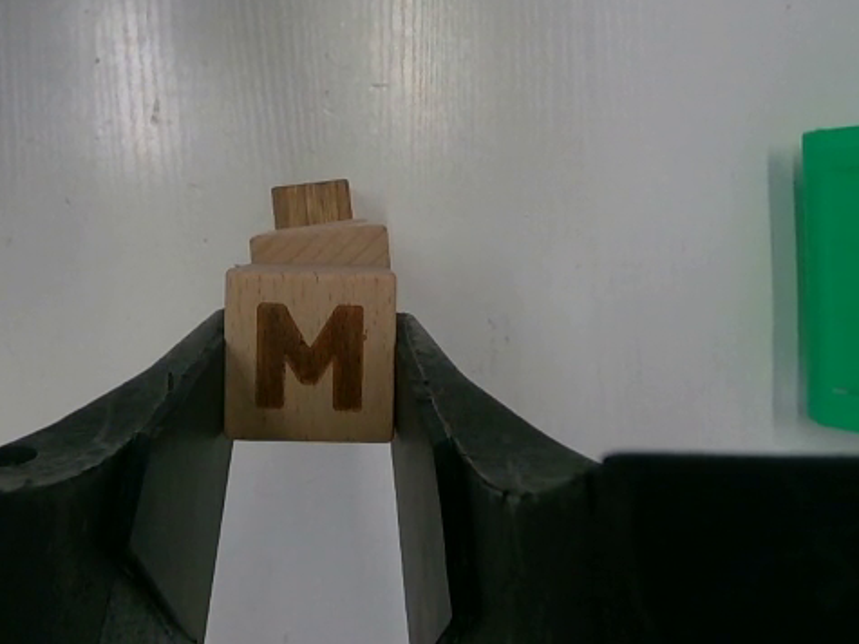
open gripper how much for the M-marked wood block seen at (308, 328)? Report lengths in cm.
Approximately 2.9 centimeters.
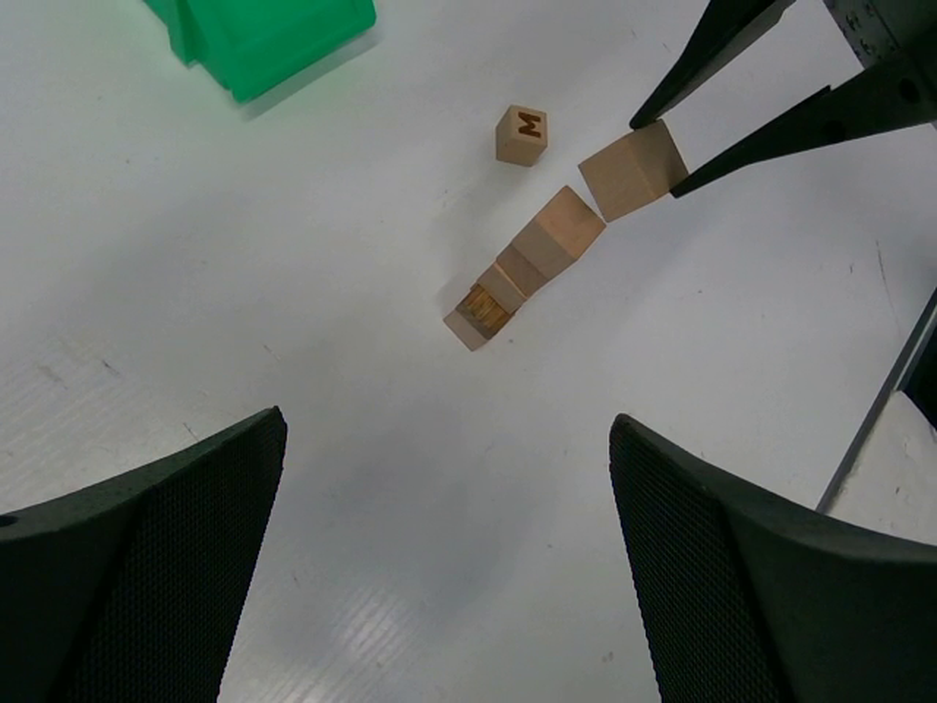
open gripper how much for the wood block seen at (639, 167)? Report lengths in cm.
Approximately 4.0 centimeters.
